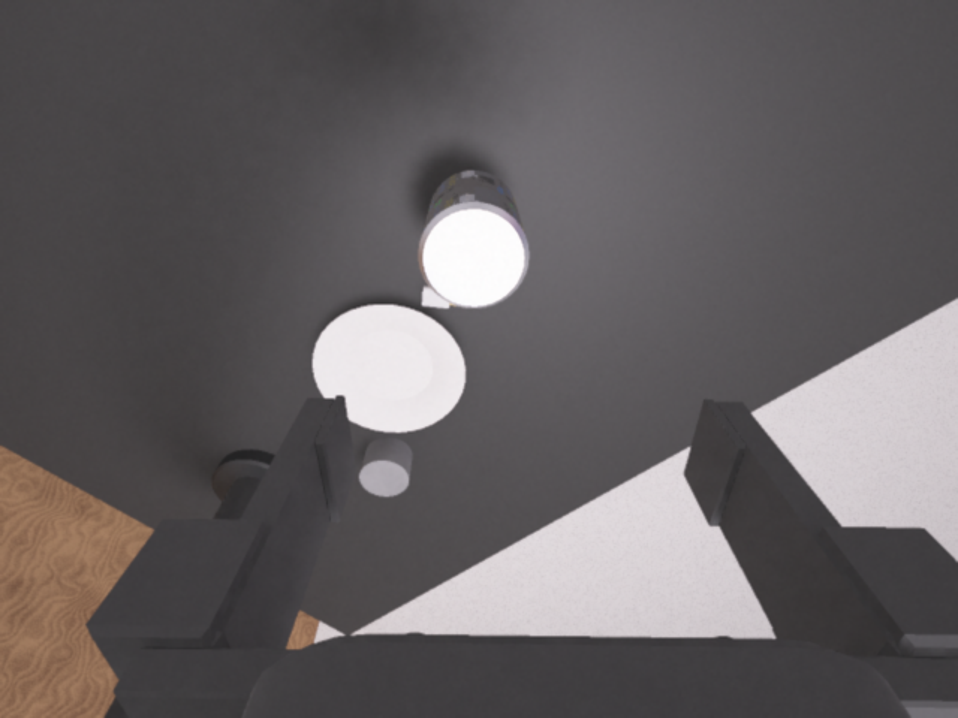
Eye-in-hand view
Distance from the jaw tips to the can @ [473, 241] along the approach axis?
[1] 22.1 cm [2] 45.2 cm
1

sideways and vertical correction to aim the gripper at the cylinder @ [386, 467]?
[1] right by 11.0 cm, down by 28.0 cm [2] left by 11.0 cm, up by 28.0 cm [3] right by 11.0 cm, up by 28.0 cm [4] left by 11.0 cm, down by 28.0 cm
4

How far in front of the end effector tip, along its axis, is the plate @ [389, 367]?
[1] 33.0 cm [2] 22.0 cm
1

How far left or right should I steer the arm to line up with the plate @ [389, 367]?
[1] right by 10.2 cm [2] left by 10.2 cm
2

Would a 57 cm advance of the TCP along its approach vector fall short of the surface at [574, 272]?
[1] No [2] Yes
1

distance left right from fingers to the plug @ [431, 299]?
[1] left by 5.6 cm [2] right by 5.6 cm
1

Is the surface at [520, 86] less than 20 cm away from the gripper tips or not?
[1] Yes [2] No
2

